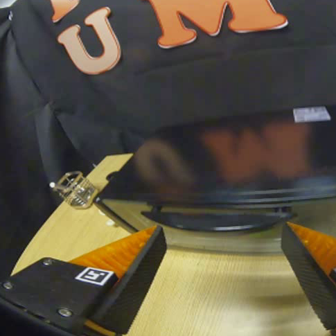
Comparing the oven door located at (x=223, y=223) with the round wooden table located at (x=216, y=302), the object at greater depth is the round wooden table.
Looking through the camera, the black toaster oven located at (x=257, y=171) is about 23 centimetres away.
The round wooden table located at (x=216, y=302) and the black toaster oven located at (x=257, y=171) sit about 26 centimetres from each other.
The point at (x=194, y=185) is at a depth of 25 centimetres.
Depth-wise, of the point at (x=218, y=135) and the point at (x=202, y=224), the nearer is the point at (x=202, y=224).
In this image, the point at (x=191, y=163) is behind the point at (x=257, y=224) by roughly 10 centimetres.
Along the camera's viewing axis, the point at (x=90, y=226) is 62 centimetres out.
